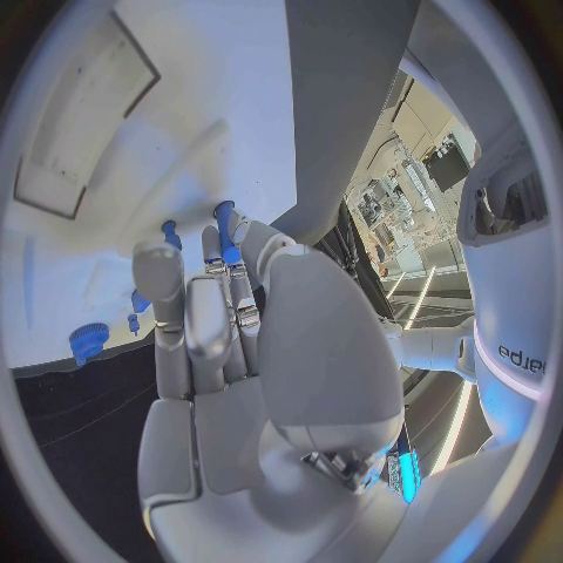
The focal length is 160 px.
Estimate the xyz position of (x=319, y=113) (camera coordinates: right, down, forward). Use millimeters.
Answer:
(38, -117, 105)

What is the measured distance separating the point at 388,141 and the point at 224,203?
2643mm

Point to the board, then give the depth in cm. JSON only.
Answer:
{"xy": [176, 141], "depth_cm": 6.5}

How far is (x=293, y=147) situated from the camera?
127 millimetres

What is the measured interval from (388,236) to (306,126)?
3.757 m

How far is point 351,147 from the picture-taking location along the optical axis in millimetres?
178

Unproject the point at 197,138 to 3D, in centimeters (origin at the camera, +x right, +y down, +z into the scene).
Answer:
(-4.6, -6.7, 7.2)

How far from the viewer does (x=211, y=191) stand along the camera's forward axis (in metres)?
0.113

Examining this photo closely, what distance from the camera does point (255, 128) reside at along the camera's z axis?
0.090m

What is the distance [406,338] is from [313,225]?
355 millimetres

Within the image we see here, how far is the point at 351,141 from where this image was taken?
0.166 metres

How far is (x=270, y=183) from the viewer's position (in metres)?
0.154

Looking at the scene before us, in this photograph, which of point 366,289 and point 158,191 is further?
point 366,289

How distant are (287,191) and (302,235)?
225mm

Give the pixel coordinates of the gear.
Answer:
[88, 343]

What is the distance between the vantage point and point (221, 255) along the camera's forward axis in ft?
0.401

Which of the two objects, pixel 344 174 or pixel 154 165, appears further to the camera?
pixel 344 174

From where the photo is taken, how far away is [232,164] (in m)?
0.106
